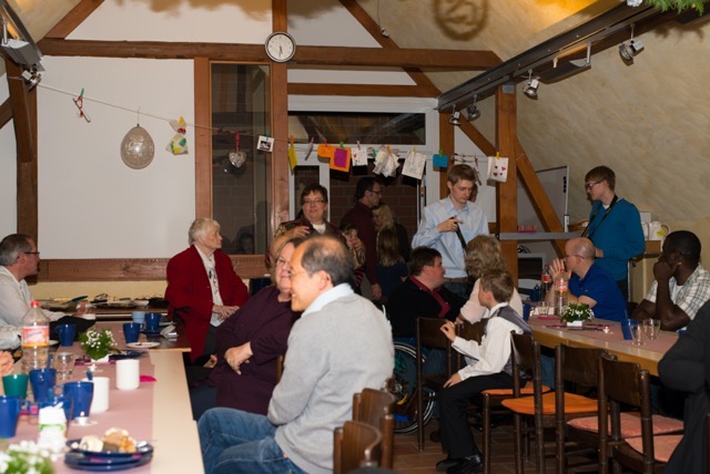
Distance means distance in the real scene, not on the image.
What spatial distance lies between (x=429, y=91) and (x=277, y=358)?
23.3 feet

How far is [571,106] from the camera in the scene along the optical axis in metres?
8.24

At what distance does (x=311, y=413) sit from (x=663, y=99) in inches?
197

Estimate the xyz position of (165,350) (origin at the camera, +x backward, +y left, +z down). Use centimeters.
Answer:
(-436, 89, 54)

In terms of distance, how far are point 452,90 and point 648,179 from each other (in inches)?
97.0

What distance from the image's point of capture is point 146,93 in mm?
8031

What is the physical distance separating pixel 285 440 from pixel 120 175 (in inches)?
216

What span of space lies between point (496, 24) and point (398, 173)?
361 centimetres

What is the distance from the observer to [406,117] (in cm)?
1048

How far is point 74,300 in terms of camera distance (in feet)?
23.6

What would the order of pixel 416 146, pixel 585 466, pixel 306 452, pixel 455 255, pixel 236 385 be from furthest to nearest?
pixel 416 146 > pixel 455 255 > pixel 585 466 > pixel 236 385 > pixel 306 452

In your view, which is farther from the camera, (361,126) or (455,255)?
(361,126)

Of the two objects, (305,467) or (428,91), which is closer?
(305,467)

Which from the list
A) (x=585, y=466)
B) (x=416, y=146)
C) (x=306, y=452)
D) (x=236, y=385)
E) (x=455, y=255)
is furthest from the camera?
(x=416, y=146)

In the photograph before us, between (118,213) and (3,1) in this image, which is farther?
(118,213)

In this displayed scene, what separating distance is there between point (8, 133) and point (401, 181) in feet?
16.4

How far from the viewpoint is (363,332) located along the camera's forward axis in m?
2.85

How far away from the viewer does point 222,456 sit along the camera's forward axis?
3.19 meters

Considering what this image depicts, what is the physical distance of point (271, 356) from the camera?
3.74 m

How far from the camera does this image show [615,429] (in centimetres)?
370

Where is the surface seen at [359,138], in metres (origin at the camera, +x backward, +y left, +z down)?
(-10.59, -0.06, -1.13)

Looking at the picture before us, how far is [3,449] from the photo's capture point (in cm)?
229

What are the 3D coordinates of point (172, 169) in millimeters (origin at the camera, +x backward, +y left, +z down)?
(-8047, 1590, -585)
